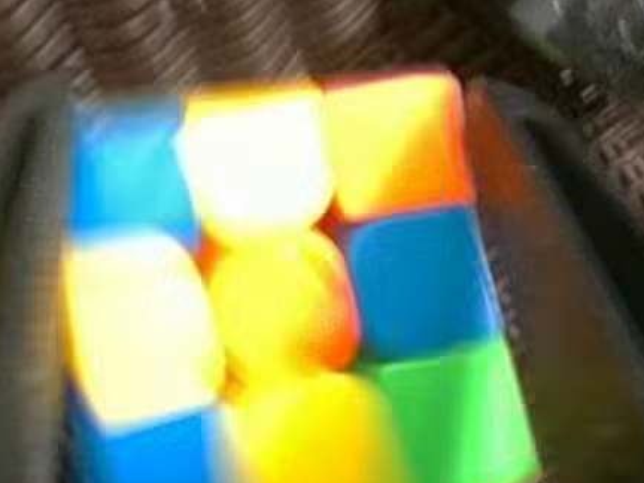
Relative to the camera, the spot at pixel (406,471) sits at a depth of 0.128 m.
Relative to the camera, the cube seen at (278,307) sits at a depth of 0.129 m.
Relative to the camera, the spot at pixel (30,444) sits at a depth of 0.082 m.
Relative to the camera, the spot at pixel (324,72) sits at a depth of 0.209 m.
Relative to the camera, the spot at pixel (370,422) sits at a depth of 0.127 m.
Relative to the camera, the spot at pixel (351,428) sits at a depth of 0.126 m.
